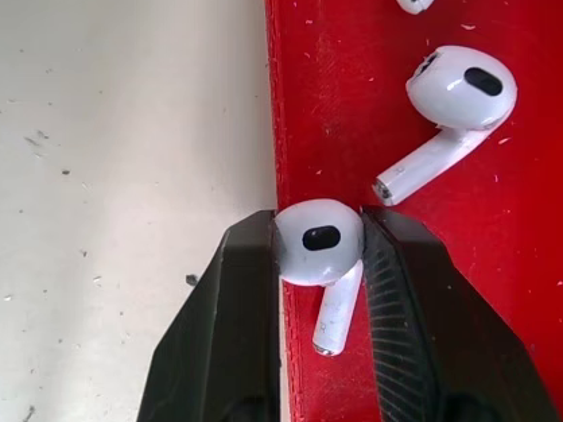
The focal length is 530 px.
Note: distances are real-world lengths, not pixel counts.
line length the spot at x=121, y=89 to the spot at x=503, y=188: 3.2 inches
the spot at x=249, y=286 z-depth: 2.9 inches
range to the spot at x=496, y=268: 4.5 inches
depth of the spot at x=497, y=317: 2.7 inches
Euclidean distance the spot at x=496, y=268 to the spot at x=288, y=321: 1.8 inches
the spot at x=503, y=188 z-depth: 4.4 inches
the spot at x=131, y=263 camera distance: 4.6 inches
